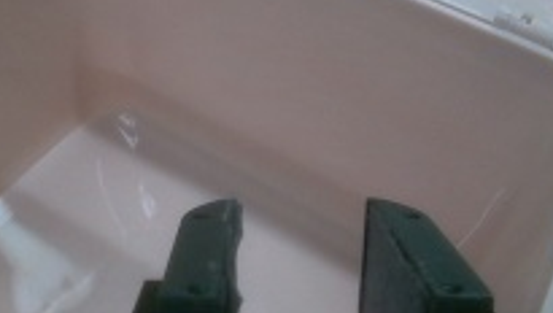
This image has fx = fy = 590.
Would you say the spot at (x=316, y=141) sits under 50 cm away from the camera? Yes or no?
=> Yes
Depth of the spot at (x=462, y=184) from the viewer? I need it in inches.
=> 9.2 in
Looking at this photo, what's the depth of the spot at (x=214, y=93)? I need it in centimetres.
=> 28.2 cm
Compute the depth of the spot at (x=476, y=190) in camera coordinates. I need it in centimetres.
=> 23.2 cm
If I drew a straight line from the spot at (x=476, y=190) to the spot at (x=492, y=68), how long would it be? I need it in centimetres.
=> 5.4 cm
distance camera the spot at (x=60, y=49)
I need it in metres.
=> 0.272 m
